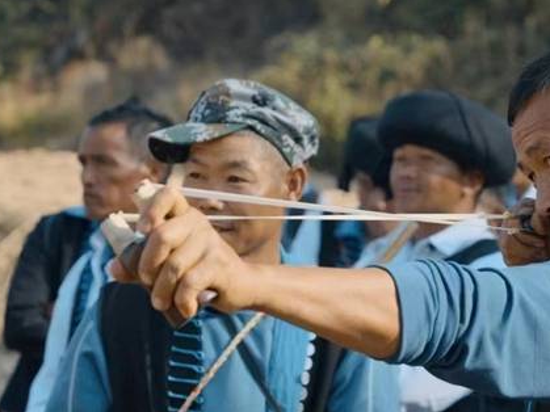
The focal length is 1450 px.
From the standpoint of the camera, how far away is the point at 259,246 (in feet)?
11.3

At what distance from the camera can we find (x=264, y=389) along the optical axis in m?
3.23

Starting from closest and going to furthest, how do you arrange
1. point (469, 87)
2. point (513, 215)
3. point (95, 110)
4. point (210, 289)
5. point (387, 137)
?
1. point (210, 289)
2. point (513, 215)
3. point (387, 137)
4. point (469, 87)
5. point (95, 110)

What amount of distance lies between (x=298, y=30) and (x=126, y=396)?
56.3ft

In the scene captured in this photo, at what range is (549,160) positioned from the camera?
7.96ft

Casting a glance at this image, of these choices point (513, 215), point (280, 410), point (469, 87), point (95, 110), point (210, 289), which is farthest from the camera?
point (95, 110)

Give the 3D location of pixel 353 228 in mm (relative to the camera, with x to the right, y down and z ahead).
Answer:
(308, 90, 5644)

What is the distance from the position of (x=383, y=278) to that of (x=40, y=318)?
10.9ft

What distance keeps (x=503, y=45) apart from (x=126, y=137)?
1171 cm

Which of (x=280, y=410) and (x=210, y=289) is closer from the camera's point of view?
(x=210, y=289)

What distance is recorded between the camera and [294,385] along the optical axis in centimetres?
328

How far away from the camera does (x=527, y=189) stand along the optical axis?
565 centimetres

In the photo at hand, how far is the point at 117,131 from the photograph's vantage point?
516cm

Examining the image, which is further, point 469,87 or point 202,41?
point 202,41

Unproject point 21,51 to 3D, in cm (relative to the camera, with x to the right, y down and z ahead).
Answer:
(-359, -219, 2079)

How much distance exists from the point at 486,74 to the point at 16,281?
11.6 meters

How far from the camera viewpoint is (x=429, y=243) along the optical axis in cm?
450

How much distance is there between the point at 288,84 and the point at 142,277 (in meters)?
15.4

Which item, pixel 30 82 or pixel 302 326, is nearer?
pixel 302 326

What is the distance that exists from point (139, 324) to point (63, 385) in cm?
23

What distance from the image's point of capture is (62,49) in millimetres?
21311

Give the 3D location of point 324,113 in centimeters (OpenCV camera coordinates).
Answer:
(56, -103, 1615)

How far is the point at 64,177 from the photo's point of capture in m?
14.5
